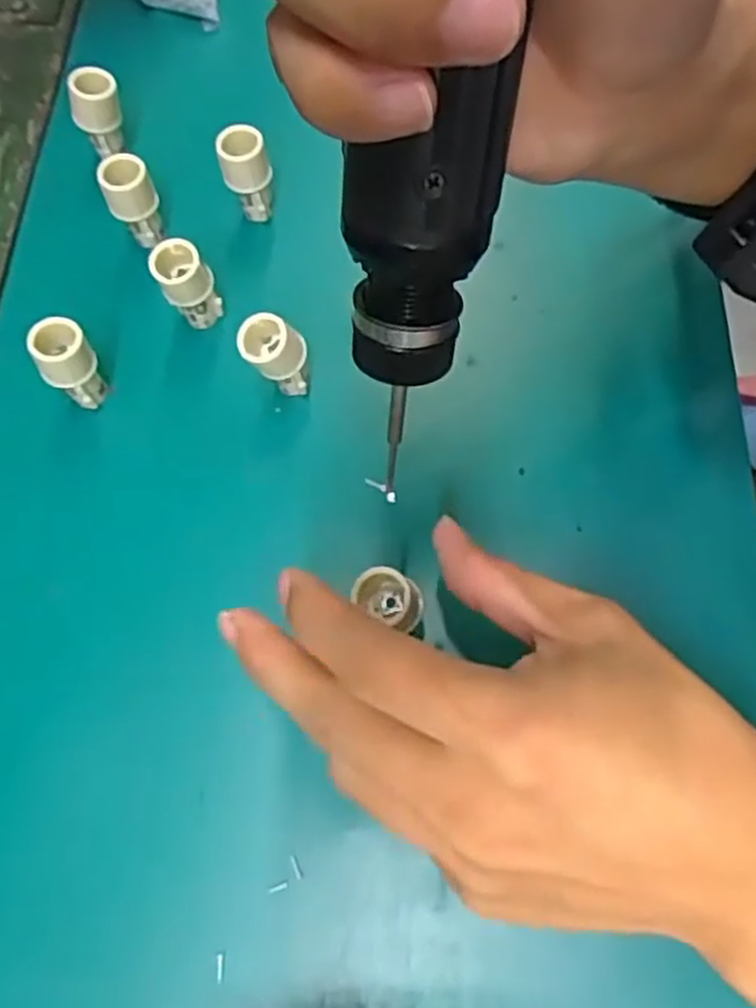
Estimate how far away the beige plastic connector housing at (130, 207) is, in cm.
33.2
